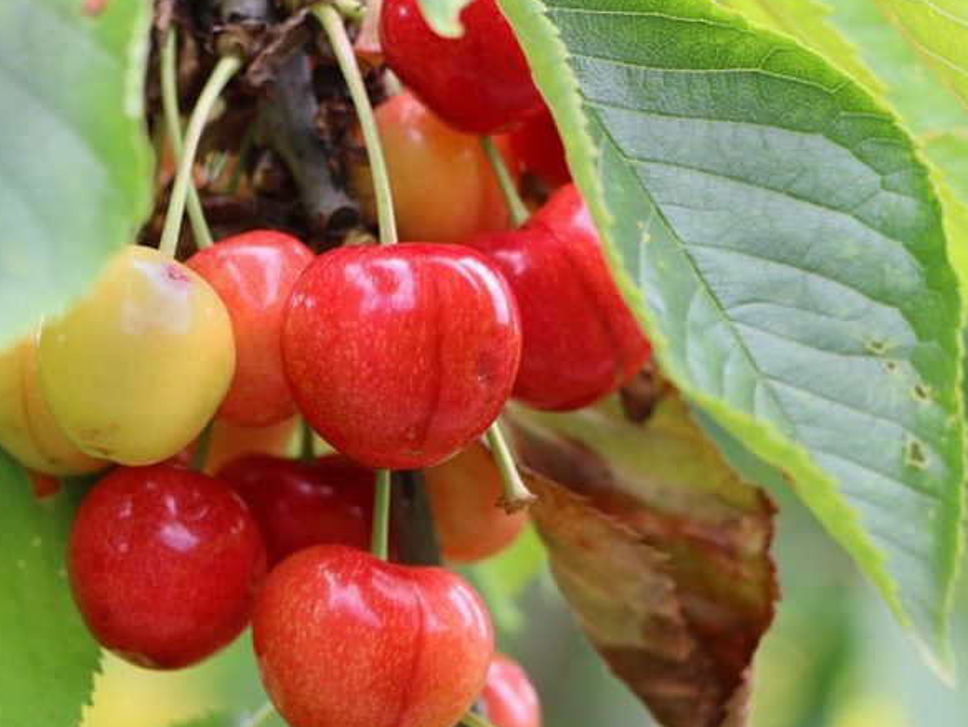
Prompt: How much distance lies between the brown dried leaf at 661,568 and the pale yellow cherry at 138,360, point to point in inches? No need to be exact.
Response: 3

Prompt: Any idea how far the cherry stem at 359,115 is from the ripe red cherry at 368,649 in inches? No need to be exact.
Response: 2

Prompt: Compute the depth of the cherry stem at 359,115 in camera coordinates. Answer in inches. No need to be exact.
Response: 11

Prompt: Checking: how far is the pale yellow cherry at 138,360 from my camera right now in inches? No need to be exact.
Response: 10

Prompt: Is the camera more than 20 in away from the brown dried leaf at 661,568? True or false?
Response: false

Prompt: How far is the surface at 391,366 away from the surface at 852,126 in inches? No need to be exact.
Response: 2

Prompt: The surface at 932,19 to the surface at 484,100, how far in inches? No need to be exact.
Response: 2

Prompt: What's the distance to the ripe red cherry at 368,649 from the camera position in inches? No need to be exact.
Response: 10

